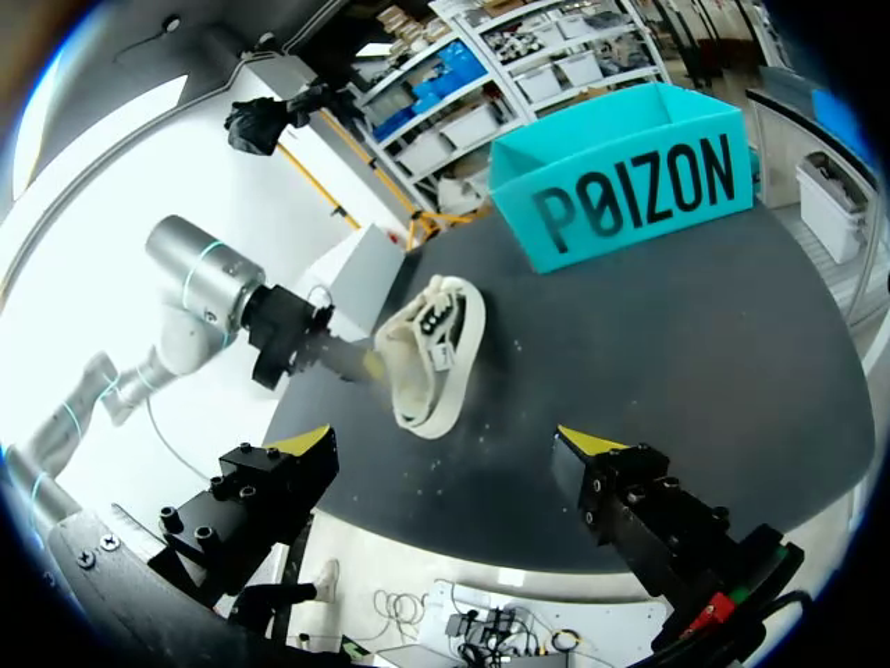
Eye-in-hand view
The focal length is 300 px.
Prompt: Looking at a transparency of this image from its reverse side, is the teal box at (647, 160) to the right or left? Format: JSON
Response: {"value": "left"}

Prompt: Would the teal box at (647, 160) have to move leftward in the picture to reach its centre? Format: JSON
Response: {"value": "yes"}

